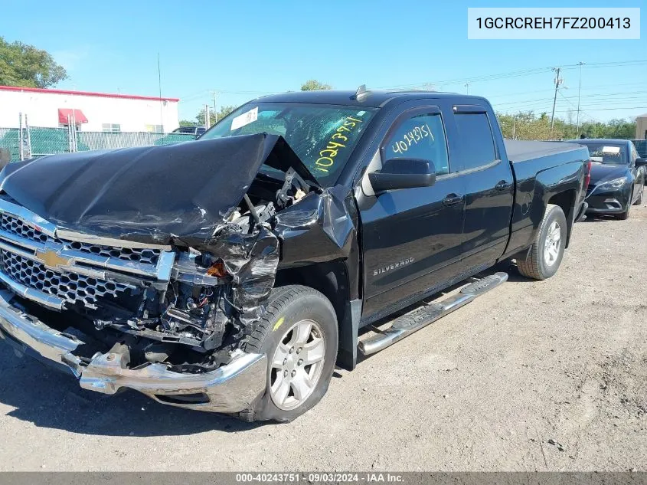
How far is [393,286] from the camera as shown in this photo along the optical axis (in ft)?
12.9

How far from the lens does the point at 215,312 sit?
2.73 meters

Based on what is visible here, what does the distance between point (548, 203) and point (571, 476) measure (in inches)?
158

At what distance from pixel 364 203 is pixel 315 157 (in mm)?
520

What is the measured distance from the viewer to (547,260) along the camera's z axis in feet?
21.4

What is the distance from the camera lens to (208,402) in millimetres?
2756

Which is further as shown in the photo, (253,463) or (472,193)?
(472,193)

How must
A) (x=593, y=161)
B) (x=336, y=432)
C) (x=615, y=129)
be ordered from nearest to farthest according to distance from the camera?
(x=336, y=432)
(x=593, y=161)
(x=615, y=129)

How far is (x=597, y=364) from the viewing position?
4277 millimetres

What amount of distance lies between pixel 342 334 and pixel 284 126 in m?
1.64

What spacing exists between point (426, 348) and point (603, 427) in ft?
4.84

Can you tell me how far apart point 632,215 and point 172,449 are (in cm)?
1178

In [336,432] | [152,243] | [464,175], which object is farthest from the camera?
[464,175]

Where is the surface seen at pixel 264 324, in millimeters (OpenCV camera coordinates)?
(-308, 428, 2908)

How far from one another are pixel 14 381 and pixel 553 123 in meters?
70.9

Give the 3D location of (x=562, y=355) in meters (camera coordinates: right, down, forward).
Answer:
(1.91, 0.90, 4.45)

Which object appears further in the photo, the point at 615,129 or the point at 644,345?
the point at 615,129

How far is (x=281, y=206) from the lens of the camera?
10.3 ft

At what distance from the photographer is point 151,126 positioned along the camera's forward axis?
3825 cm

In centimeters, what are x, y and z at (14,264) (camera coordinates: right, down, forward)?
(-185, 13, 333)

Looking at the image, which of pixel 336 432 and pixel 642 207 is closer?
pixel 336 432

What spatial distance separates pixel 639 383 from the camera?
3.95 m

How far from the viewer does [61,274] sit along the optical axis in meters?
3.00
